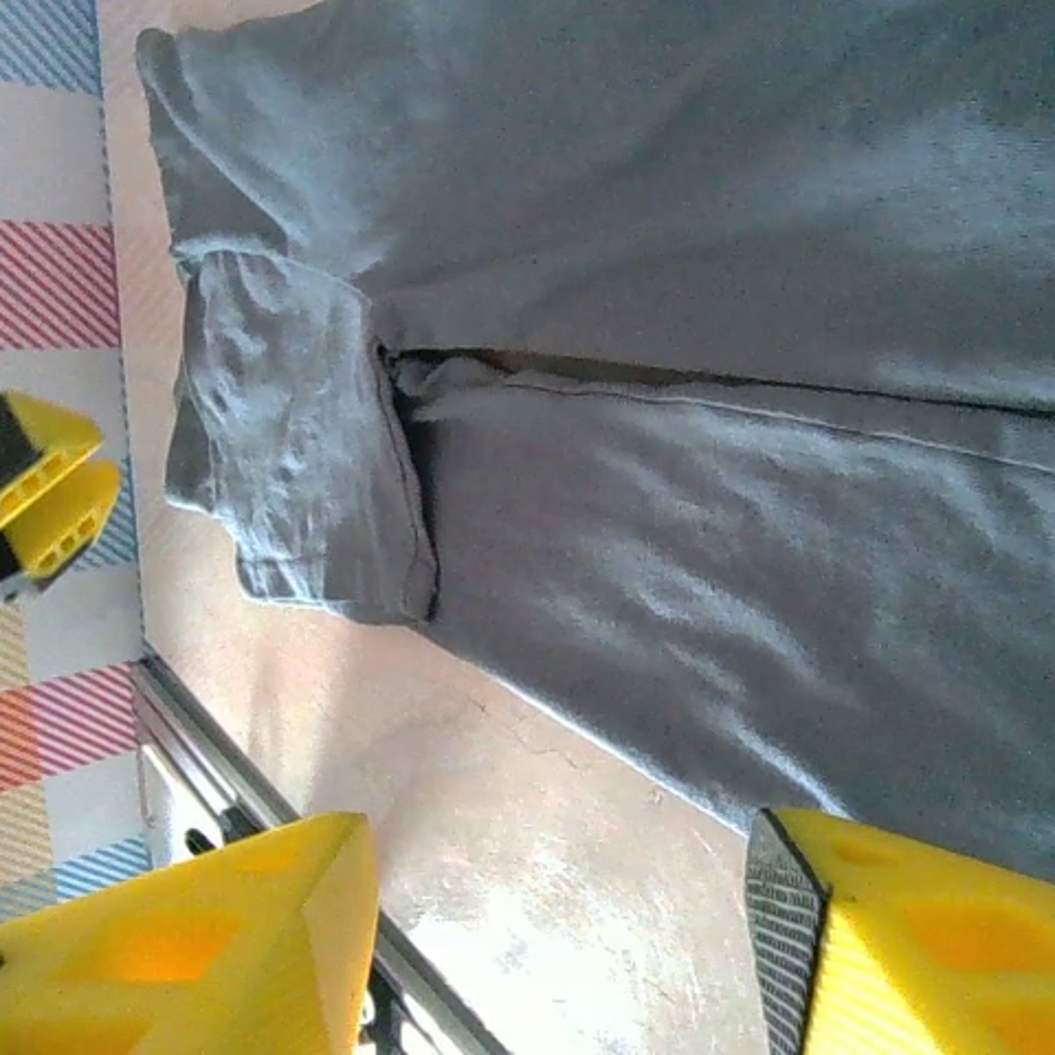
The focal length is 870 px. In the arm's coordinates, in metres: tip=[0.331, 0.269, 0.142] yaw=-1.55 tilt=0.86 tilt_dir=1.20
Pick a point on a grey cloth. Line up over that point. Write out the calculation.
Grey cloth: pixel (937, 598)
Going straight down, the gripper lands at: (1012, 626)
Offset right in the picture ≈ -0.016 m
Offset up in the picture ≈ 0.002 m
Picture right, in the arm's axes = (cos(yaw), sin(yaw)) = (cos(-1.55), sin(-1.55)) = (0.021, -1.000)
Picture up, in the arm's axes = (-sin(yaw), cos(yaw)) = (1.000, 0.021)
Move = offset right · picture right + offset up · picture up = -0.016 · (0.021, -1.000) + 0.002 · (1.000, 0.021) = (0.002, 0.016) m
New position = tip + move = (0.331, 0.269) + (0.002, 0.016) = (0.333, 0.285) m
Distance to move = √(0.002² + 0.016²) = 0.016 m
Lined up before the move (within 0.02 m)? 0.016 < 0.02, so yes
